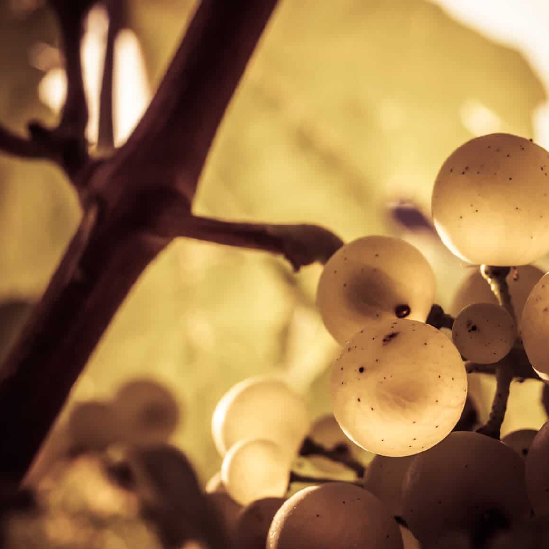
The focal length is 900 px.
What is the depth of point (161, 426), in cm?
12.7
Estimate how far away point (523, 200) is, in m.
0.092
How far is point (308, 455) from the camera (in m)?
0.112
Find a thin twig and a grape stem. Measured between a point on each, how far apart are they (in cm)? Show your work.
Thin twig: at (256, 236), depth ≈ 10.5 cm
Grape stem: at (499, 400), depth ≈ 9.2 cm
Difference across the image ≈ 3.2 cm
Depth difference = 10.5 − 9.2 = 1.3 cm
Distance = √(difference across the image² + depth difference²) = √(3.2² + 1.3²) = 3.5 cm
